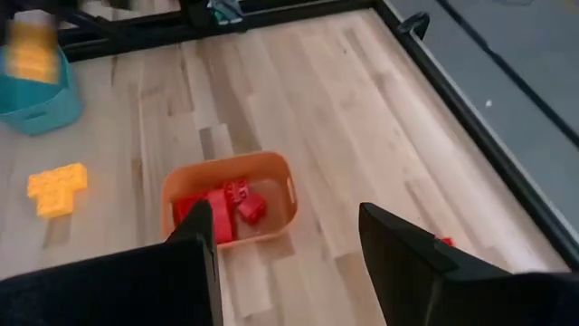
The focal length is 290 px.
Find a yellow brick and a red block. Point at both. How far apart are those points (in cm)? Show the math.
Yellow brick: at (55, 205), depth ≈ 37.3 cm
Red block: at (251, 208), depth ≈ 37.7 cm
Gap in the image plane ≈ 25.3 cm
Depth gap = 37.7 − 37.3 = 0.4 cm
Total distance = √(gap in the image plane² + depth gap²) = √(25.3² + 0.4²) = 25.3 cm
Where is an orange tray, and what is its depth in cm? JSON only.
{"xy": [262, 167], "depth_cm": 40.3}
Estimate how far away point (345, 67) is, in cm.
54.1
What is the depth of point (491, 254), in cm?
37.0
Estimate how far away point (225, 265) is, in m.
0.358
